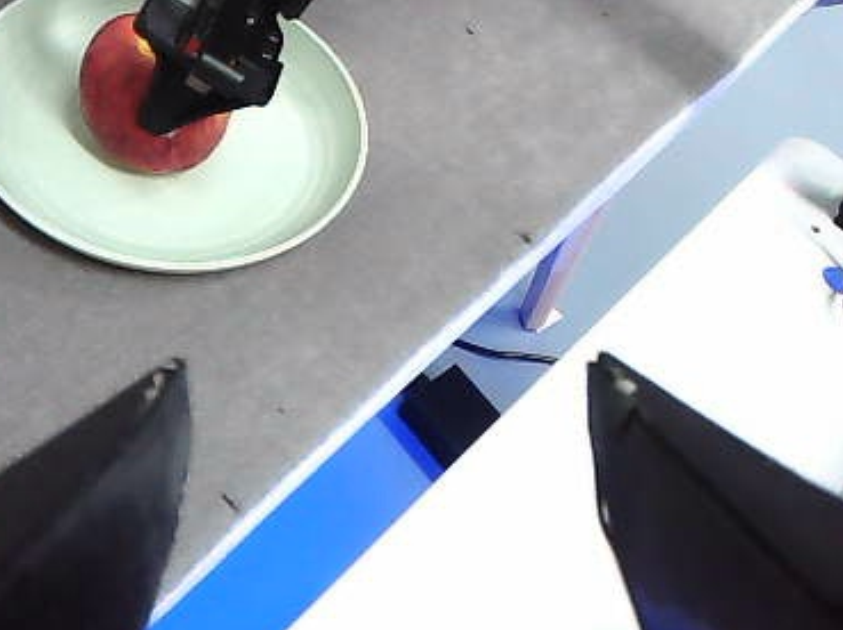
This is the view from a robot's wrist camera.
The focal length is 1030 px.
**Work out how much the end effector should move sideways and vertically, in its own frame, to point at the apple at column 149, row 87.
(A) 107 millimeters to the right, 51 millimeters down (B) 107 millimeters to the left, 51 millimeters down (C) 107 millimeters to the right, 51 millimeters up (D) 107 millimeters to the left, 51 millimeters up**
(B) 107 millimeters to the left, 51 millimeters down

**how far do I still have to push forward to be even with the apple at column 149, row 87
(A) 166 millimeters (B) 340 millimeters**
(B) 340 millimeters

